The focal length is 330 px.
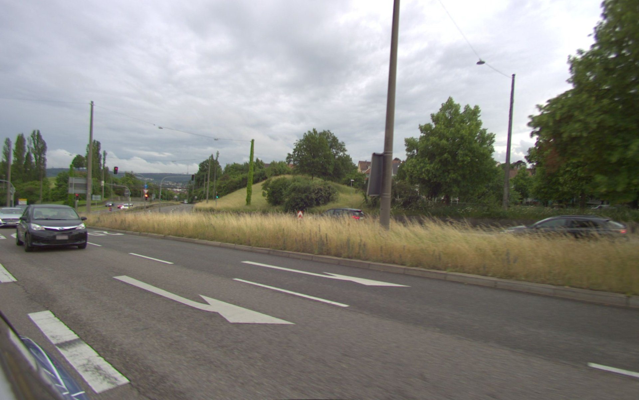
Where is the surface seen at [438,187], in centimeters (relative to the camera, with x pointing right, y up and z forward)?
(1141, 100, 3055)

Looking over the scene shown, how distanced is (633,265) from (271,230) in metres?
10.1

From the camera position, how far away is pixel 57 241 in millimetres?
11996

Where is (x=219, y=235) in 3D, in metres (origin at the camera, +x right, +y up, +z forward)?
(-4.08, -1.51, 14.29)

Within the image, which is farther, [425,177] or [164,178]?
[164,178]

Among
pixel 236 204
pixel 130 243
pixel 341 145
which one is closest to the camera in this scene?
pixel 130 243

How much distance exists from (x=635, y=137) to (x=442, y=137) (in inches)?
931

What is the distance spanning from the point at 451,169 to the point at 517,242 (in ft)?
66.3

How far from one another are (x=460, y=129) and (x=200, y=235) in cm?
2292

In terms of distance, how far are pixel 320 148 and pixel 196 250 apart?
2017 inches

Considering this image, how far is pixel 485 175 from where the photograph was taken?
29079 millimetres

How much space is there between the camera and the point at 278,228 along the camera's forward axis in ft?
41.7

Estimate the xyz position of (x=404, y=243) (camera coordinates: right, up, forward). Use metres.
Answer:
(2.59, -1.24, 9.57)

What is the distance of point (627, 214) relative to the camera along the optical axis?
22013 mm

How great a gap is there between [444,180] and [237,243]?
71.6 feet

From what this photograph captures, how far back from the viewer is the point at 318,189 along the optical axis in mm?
42468

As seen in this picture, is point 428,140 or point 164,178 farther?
point 164,178

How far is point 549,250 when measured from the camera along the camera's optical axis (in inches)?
306

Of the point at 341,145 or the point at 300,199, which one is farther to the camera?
the point at 341,145

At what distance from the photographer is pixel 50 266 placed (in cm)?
824

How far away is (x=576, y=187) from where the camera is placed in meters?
23.4

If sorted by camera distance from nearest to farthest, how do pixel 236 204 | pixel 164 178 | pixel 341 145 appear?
pixel 164 178 → pixel 236 204 → pixel 341 145

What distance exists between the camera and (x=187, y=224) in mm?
16895
